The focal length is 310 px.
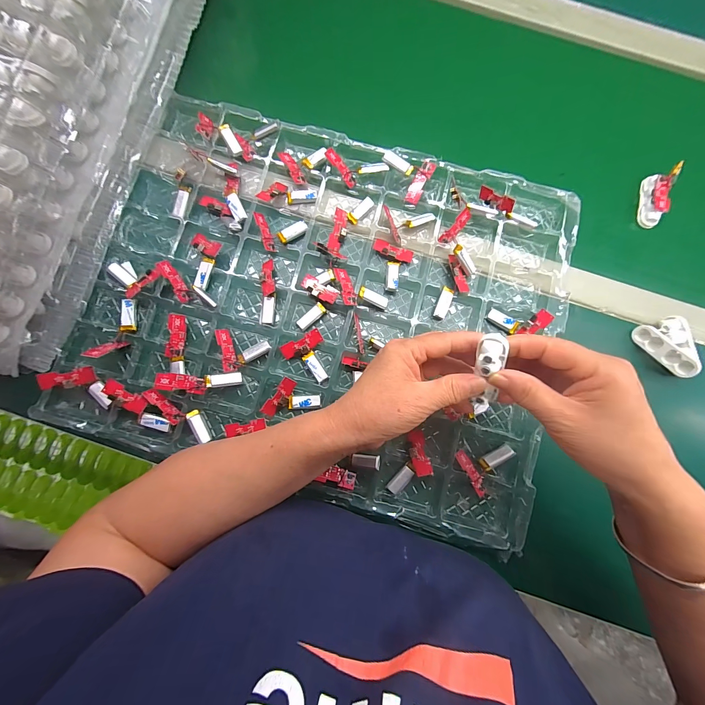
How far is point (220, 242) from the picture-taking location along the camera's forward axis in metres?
0.34

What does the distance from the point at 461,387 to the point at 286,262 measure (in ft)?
0.74

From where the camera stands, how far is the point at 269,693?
0.500ft

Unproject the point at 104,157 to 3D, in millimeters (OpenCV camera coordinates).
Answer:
(-256, -201, 325)

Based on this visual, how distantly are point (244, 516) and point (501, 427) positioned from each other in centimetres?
25.5

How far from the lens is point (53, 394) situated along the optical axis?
30.5cm

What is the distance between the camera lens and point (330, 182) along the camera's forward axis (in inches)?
13.92

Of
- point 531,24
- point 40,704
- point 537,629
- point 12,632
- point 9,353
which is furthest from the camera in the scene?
point 531,24

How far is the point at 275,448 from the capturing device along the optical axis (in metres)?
0.24

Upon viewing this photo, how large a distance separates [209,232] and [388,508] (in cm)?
33.7

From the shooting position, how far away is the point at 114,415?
1.013 ft

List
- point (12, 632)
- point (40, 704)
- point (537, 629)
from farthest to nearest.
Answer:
point (537, 629), point (12, 632), point (40, 704)

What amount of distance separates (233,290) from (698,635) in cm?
45.2

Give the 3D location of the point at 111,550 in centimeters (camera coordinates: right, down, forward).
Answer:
(-17.3, 14.3, 22.6)

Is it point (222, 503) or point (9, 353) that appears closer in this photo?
point (222, 503)

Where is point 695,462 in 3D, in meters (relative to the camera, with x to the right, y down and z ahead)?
(0.394, 0.126, 0.362)

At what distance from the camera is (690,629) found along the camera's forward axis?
0.21 m

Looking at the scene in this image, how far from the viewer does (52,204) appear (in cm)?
29.3

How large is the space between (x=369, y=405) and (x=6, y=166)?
1.111ft

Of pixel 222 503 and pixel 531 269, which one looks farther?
pixel 531 269

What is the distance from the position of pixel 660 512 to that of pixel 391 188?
0.36m

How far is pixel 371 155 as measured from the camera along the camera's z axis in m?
0.35

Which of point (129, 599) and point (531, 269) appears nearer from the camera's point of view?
point (129, 599)
